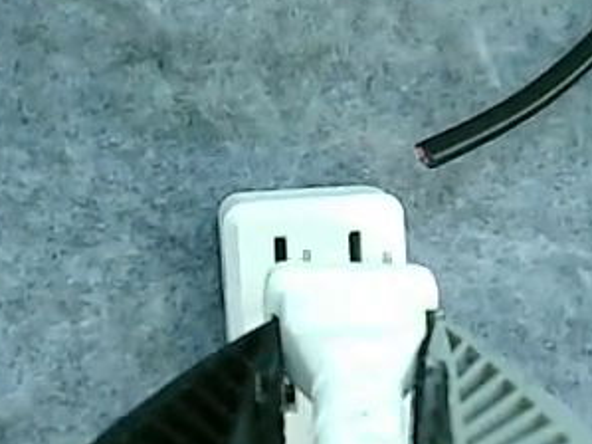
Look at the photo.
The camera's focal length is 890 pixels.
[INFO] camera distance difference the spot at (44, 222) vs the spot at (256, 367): 0.03 m
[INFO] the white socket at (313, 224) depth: 0.14 m
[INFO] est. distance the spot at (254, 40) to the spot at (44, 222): 0.05 m
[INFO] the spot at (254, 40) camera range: 0.16 m
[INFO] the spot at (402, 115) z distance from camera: 0.16 m
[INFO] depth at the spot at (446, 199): 0.16 m
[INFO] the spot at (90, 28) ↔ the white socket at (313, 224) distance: 0.05 m
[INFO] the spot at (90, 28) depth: 0.15 m
